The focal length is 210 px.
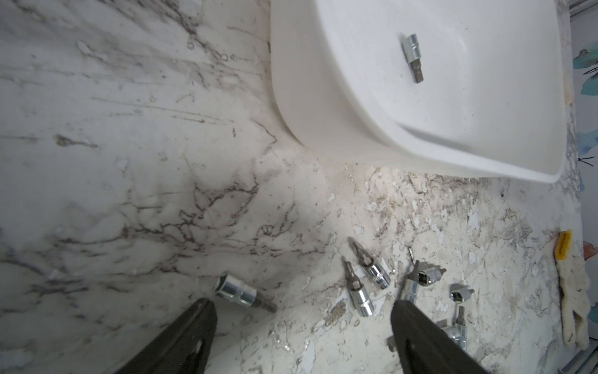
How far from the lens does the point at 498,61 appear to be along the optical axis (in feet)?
0.662

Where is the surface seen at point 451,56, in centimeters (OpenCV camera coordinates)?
(14.9, -12.5, 20.8)

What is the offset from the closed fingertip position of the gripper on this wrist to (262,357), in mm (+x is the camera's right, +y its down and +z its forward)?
(-21, 31, 14)

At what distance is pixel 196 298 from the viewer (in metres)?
0.096

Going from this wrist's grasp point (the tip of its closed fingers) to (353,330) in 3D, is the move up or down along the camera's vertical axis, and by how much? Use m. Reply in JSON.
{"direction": "down", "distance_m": 0.036}

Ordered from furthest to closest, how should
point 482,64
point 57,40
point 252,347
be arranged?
point 482,64 > point 252,347 > point 57,40

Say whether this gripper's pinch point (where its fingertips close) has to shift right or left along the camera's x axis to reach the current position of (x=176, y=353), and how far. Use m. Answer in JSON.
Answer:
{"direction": "left", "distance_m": 0.042}

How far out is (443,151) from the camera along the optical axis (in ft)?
0.259

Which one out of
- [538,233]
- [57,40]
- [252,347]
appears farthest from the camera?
[538,233]

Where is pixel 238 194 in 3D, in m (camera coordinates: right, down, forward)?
(-0.032, 0.002, 0.107)

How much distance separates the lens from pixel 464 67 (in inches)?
8.54

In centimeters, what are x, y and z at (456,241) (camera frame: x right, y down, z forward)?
(15.2, 4.6, 20.5)

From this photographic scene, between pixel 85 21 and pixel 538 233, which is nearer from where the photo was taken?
pixel 85 21

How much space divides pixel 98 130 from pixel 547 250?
54.4 cm

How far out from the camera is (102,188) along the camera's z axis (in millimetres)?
82

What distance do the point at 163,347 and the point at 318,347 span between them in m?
0.091

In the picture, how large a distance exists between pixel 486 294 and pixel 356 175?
217 millimetres

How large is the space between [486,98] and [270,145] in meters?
0.234

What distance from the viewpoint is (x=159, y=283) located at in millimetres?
90

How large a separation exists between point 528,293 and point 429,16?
35.6cm

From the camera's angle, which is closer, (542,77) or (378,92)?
(378,92)

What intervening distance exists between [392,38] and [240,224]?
175mm

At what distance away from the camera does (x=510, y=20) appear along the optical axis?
0.185 metres

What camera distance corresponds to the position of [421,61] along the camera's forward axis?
0.602ft

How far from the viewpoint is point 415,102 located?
17.7 centimetres

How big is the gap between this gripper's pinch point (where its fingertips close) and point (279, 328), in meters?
0.030

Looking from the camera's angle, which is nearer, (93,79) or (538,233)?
(93,79)
